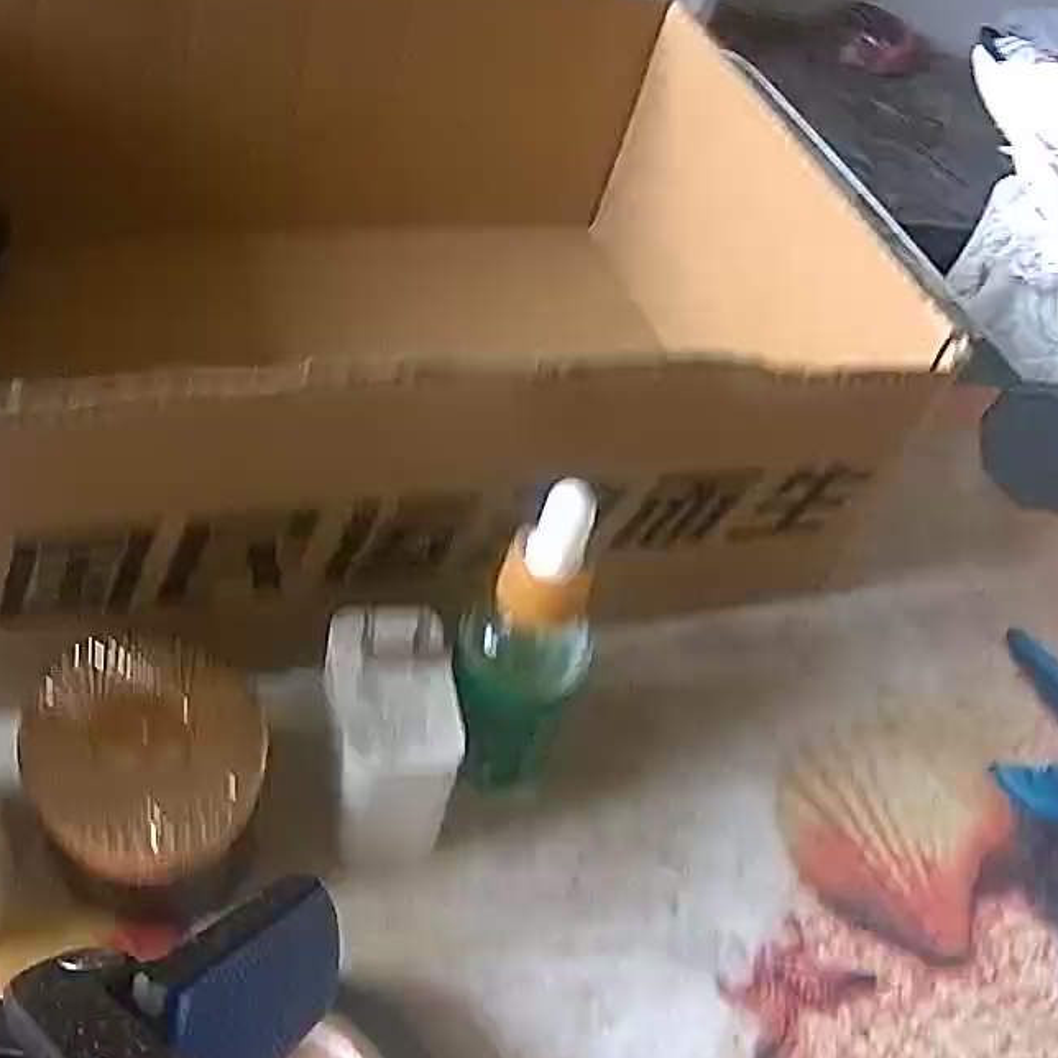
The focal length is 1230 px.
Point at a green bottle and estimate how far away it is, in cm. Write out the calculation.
Position in the image: (524, 651)
Endpoints: (459, 632), (591, 636)
Apparent size = √((591 - 459)² + (636 - 632)²) = 132 px
True size ≈ 3.2 cm
Depth = focal length · true size / apparent size = 1230 · 3.2 / 132 = 29.8 cm
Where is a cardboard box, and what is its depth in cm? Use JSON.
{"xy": [368, 252], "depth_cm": 46.0}
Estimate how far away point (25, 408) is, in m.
0.21
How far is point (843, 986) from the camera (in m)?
0.33
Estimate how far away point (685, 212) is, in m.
0.46
